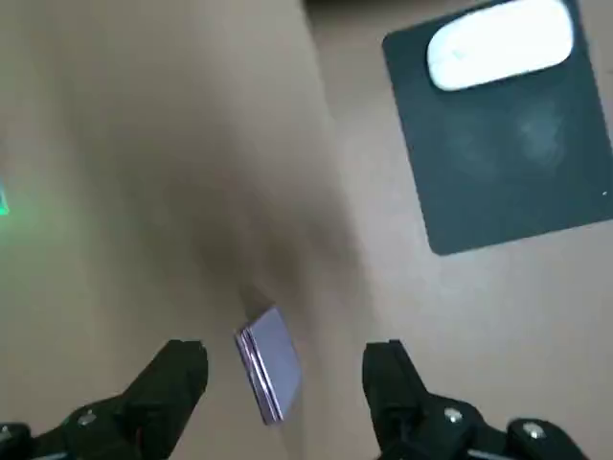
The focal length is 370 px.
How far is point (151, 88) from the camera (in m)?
0.37
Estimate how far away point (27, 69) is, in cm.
39.3
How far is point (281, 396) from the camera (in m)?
0.29
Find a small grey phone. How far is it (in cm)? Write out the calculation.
Location: (270, 364)
Edges: (255, 319), (288, 412)
Apparent span = √((288 − 255)² + (412 − 319)²) = 99 px
True span ≈ 7.7 cm
Depth = focal length × true span / apparent span = 370 × 7.7 / 99 = 28.8 cm
